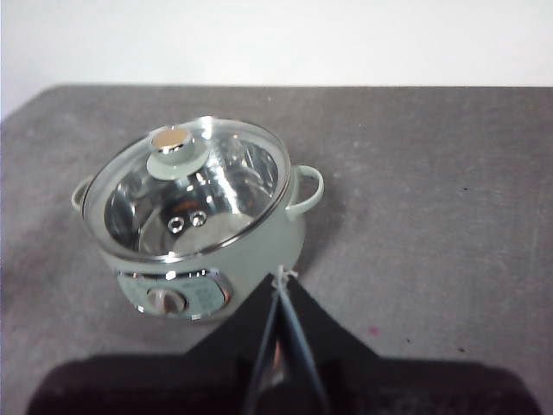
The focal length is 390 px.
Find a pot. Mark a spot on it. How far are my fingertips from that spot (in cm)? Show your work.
Where the fingertips would meet: pixel (282, 281), depth ≈ 13.4 cm
Pot: pixel (212, 251), depth ≈ 36.8 cm
Forward = object depth - fingertip depth = 36.8 - 13.4 = 23.4 cm
Right of the fingertips ≈ -6.7 cm
Down from the fingertips ≈ 1.6 cm
Straight-line distance = sqrt(forward^2 + right^2 + down^2) = sqrt(23.4^2 + (-6.7)^2 + 1.6^2) = 24.4 cm
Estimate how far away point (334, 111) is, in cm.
72.9
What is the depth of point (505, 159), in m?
0.575
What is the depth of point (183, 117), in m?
0.796
